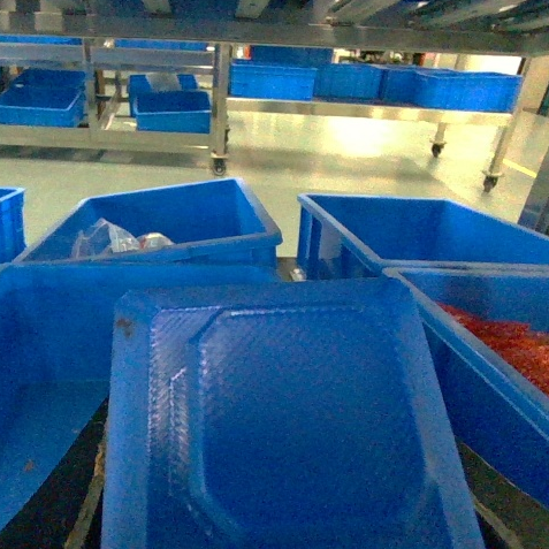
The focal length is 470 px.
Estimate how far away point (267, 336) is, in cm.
6.6
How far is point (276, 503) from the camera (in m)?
0.060
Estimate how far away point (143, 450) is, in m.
0.061
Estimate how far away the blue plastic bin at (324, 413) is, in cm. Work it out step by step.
Actual size ≈ 4.6 cm
Opposite edges: (109, 413), (445, 413)
Size in the image = 445 − 109 = 336 px
Distance = focal length × actual size ÷ size in the image = 470 × 4.6 ÷ 336 = 6.4 cm
